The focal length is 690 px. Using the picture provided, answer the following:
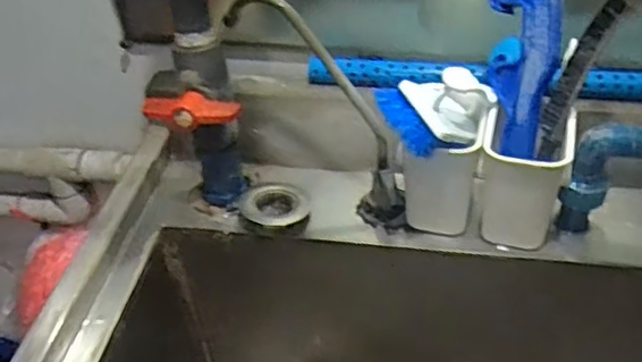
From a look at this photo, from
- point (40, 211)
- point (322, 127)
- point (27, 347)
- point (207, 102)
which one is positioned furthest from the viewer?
point (40, 211)

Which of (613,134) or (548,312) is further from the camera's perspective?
(548,312)

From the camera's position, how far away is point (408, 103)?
548 mm

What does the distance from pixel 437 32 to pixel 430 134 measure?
181 mm

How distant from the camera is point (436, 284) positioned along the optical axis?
0.99 meters

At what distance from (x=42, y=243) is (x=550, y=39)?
2.349ft

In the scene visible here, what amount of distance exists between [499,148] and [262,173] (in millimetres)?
252

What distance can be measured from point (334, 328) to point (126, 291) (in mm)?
431

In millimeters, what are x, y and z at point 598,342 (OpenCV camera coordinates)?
(370, 215, 907)

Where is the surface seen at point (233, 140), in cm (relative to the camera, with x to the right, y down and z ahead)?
(-8.2, -3.8, 64.8)

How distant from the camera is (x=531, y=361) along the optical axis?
3.106ft

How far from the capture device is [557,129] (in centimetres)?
57.6

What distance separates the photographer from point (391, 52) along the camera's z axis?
67.9 cm

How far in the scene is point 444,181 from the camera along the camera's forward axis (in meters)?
0.59

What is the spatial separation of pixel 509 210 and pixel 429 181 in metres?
0.08

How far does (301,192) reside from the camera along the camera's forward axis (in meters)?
0.69

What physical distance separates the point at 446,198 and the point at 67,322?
1.109 feet

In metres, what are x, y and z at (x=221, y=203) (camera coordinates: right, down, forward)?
(-0.097, 0.022, 0.677)

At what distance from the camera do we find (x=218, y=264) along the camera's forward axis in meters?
0.93

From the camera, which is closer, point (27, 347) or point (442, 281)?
point (27, 347)

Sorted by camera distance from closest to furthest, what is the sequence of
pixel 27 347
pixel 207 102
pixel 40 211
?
pixel 27 347, pixel 207 102, pixel 40 211

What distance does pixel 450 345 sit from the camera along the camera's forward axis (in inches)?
38.63

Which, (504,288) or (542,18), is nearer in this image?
(542,18)
